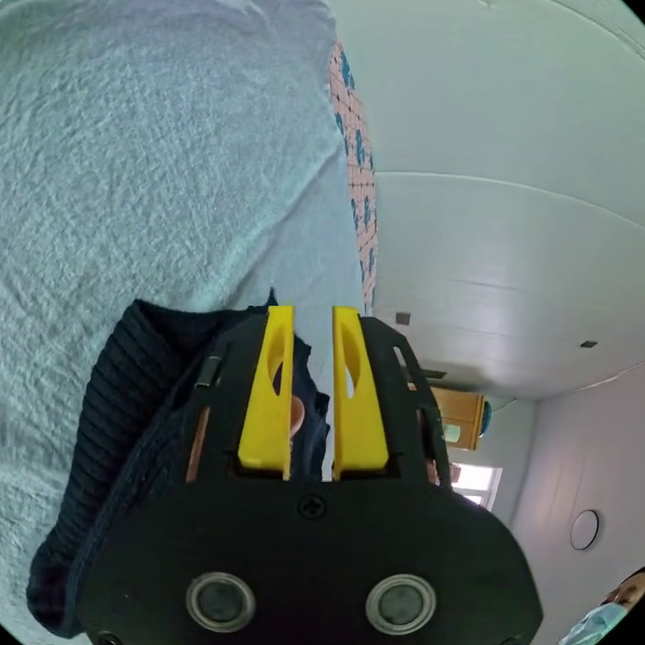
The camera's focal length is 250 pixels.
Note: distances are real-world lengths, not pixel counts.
Let me check the distance from the point at (469, 465) to the point at (383, 373). I'd say 4.014 m.
what's the real distance the point at (263, 340) to the point at (515, 372) Somewhere around 2.700 m.
Which is at less depth: the point at (469, 465) or the point at (515, 372)? It looks like the point at (515, 372) is nearer.
How far from the camera would you say the point at (263, 340) is? It's 0.097 m away.
i need the depth for the point at (263, 295) About 0.244 m.
Give me the depth of the point at (339, 255). Somewhere near 0.458 m.
What's the range from the camera to the point at (383, 373)? Roughly 0.087 m.
how far away is the point at (263, 295) from the point at (339, 255) approx 0.254 m
